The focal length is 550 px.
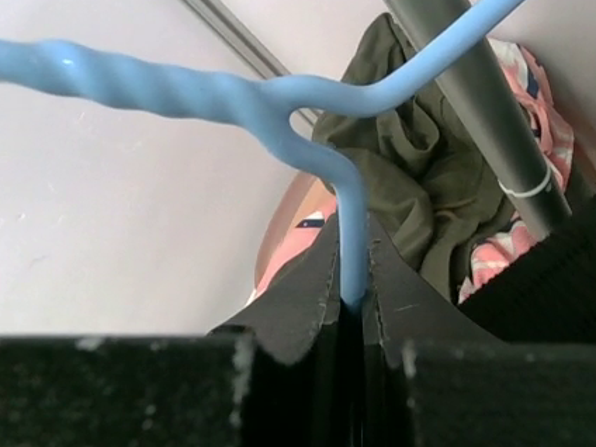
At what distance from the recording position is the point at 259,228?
90.0 centimetres

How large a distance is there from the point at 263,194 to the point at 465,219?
0.449 meters

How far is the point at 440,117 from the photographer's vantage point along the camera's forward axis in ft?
1.752

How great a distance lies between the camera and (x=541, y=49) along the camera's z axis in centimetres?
45.2

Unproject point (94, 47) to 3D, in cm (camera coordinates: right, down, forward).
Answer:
(-25.0, -21.9, 69.7)

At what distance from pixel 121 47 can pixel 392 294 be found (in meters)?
0.709

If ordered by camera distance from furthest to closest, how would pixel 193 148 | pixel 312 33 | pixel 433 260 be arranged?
pixel 193 148 > pixel 312 33 > pixel 433 260

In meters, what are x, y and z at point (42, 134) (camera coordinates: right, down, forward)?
(-0.300, -0.107, 0.675)

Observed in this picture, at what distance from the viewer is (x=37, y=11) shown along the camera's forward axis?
649 millimetres

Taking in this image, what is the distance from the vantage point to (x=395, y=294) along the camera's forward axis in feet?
0.304

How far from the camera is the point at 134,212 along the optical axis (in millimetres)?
761

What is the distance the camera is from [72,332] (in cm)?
72.8

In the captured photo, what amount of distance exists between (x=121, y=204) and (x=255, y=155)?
223 mm

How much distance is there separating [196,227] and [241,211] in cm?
8.0

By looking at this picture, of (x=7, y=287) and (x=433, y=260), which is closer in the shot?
(x=433, y=260)

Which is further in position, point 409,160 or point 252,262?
point 252,262

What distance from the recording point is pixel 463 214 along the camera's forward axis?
51.6 centimetres
